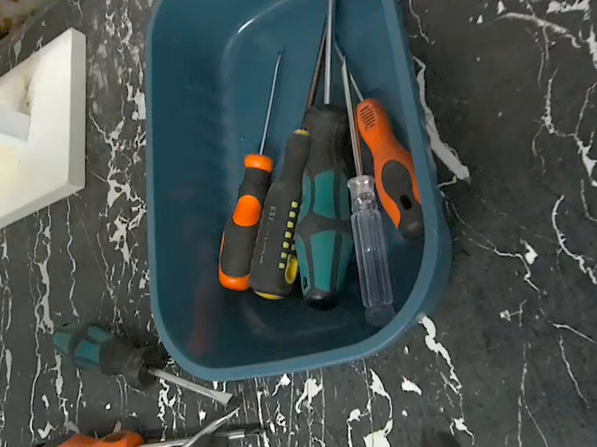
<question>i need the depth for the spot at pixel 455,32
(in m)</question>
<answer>about 0.276 meters</answer>
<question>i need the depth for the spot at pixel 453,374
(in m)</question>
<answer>about 0.252 meters</answer>
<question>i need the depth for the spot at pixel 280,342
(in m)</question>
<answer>about 0.301 meters</answer>
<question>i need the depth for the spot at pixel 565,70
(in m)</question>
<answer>about 0.240 meters</answer>
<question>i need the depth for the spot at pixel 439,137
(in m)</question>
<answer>about 0.274 meters</answer>
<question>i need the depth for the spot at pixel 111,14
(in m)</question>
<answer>about 0.467 meters</answer>
